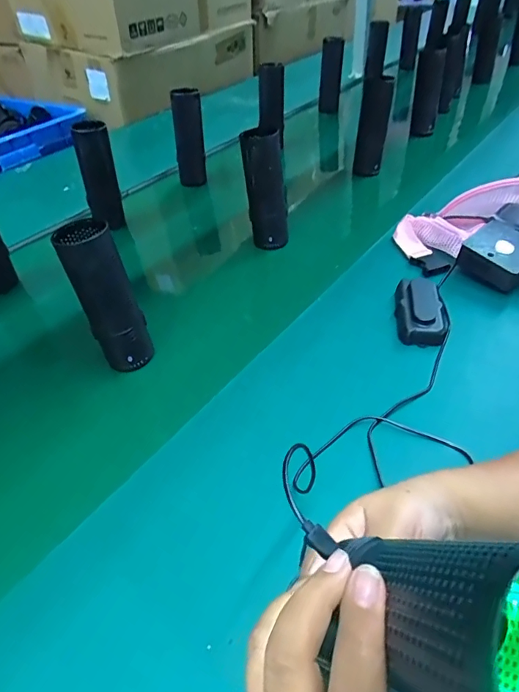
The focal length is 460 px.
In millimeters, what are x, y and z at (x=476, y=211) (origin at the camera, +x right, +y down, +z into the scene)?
(310, -193, 652)

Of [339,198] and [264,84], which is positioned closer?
[264,84]

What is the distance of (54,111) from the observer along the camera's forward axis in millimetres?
1230

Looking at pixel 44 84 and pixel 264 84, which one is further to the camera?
pixel 44 84

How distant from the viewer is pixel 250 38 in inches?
56.45

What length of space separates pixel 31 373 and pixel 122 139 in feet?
2.46

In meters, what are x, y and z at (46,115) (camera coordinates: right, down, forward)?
(-0.573, -0.620, 1.224)

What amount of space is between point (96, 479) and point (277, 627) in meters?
0.71

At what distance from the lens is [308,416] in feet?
1.76

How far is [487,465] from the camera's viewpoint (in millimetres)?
335

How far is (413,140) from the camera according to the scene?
1.08m

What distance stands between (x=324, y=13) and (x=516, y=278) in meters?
1.49

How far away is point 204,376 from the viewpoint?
78.5 cm

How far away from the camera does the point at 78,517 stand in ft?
2.65

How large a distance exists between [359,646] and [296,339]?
458mm

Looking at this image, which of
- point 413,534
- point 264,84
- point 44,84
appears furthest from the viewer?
point 44,84

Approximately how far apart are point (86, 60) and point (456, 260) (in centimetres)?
105.4

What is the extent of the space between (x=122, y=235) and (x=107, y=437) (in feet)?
1.16

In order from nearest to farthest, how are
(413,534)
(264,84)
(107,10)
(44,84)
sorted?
(413,534), (264,84), (107,10), (44,84)

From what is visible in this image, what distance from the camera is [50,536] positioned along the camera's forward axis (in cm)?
78.9

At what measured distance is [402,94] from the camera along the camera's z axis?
1.43 meters

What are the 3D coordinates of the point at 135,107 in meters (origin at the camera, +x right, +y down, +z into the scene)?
(-0.322, -0.622, 1.187)

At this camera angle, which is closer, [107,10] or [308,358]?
[308,358]
